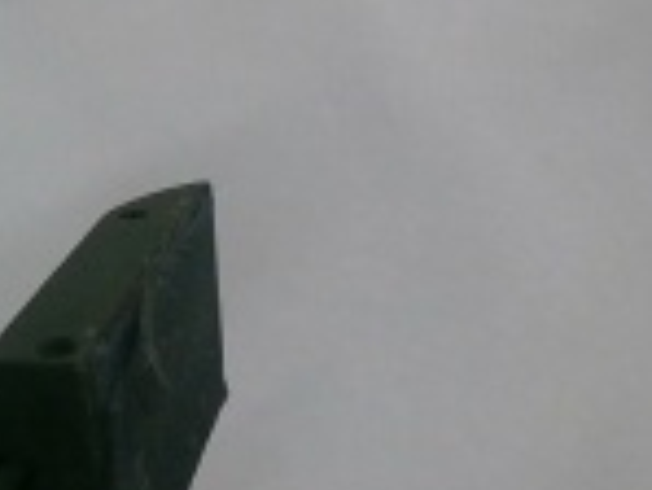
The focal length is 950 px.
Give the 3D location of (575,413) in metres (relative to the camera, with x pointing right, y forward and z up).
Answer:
(0.057, 0.214, -0.038)

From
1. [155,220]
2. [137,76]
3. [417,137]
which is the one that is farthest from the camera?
[417,137]

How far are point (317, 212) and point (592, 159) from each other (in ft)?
0.309

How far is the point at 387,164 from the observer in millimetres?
225

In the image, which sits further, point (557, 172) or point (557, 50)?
point (557, 50)

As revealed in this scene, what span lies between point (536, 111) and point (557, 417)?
90 mm

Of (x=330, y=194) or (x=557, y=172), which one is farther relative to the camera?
(x=557, y=172)

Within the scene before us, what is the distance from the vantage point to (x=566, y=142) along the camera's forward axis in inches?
10.21

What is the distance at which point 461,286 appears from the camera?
21.7 centimetres

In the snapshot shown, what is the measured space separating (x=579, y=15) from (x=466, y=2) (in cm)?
4.6

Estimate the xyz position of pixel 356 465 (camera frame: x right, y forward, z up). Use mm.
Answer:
(6, 183, -42)

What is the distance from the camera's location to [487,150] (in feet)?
0.797

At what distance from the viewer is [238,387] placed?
0.180m

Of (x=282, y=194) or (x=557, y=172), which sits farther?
(x=557, y=172)

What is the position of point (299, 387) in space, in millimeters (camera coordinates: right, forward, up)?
(-5, 185, -27)

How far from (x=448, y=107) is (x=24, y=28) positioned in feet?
0.341

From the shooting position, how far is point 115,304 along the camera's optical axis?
0.261 feet

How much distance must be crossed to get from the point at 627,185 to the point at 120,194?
0.145 metres

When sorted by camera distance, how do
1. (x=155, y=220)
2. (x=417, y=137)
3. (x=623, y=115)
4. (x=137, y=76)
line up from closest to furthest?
(x=155, y=220) → (x=137, y=76) → (x=417, y=137) → (x=623, y=115)

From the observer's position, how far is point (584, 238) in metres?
0.243

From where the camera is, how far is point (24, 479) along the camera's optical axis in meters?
0.073

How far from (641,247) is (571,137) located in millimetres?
36

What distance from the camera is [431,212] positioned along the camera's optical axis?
22.3cm
